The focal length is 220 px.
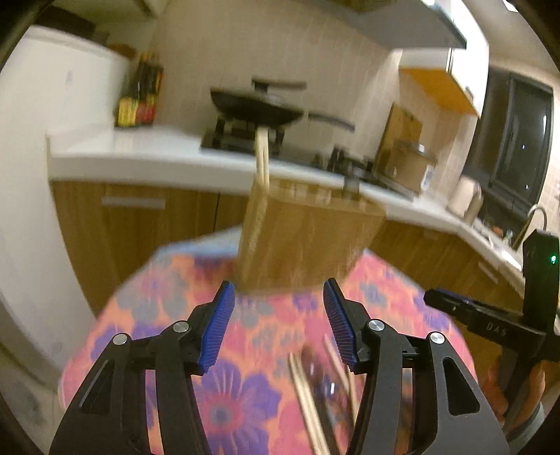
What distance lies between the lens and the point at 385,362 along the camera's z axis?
5.4cm

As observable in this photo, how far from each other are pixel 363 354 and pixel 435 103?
171.7cm

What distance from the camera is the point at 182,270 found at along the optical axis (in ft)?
0.87

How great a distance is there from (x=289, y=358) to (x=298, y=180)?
216mm

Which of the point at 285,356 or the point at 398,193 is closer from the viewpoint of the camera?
the point at 285,356

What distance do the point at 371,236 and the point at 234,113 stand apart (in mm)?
493

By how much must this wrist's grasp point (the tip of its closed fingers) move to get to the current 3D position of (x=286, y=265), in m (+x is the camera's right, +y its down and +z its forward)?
(0.009, 0.005, 0.128)

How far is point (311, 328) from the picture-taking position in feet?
0.82

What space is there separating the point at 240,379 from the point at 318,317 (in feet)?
0.45

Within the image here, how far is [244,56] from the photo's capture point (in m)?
0.68

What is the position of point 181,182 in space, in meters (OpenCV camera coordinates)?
(-0.174, -0.089, 0.348)

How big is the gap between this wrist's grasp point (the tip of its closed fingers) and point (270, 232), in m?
0.10

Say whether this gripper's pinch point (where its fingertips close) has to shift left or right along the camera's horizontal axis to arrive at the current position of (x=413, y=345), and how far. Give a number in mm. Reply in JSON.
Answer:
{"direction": "right", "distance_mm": 53}

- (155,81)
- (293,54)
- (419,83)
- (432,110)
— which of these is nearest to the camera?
(155,81)

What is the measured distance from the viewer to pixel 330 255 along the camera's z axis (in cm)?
27.7

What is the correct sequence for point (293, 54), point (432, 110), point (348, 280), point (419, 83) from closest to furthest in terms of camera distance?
point (348, 280) < point (293, 54) < point (419, 83) < point (432, 110)

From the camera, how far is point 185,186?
361 mm

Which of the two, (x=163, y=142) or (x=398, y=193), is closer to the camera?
(x=163, y=142)

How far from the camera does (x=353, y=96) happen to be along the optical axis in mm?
898

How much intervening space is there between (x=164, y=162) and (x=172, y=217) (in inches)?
4.62

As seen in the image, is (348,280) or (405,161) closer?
(348,280)

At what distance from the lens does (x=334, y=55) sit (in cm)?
75.4

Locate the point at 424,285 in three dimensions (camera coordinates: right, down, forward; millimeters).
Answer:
(799, 296, 968)

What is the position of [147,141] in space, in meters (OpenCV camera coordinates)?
(-0.306, -0.211, 0.400)

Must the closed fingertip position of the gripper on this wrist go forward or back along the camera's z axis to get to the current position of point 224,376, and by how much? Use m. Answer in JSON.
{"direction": "forward", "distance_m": 0.038}

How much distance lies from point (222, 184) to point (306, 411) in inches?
14.38

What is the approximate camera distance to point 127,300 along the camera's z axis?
0.19m
